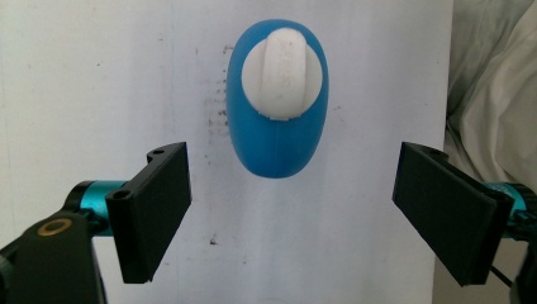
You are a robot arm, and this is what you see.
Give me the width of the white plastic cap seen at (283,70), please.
3.1 cm
